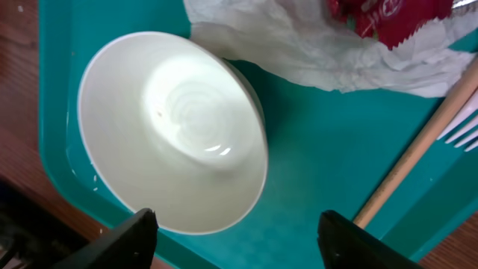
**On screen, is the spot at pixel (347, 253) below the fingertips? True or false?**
True

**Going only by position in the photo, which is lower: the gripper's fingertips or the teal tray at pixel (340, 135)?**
The gripper's fingertips

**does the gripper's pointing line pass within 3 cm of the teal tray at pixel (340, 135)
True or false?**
False

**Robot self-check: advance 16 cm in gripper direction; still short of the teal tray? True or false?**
False

